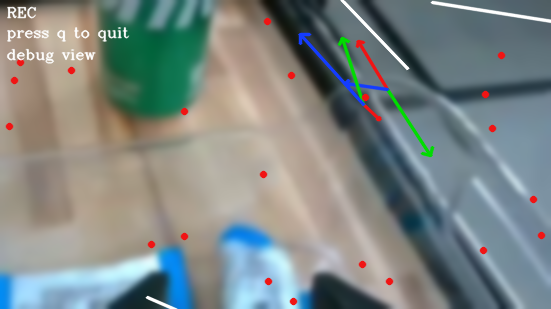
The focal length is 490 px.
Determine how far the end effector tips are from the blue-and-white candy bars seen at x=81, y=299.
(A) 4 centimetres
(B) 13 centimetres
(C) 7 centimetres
(B)
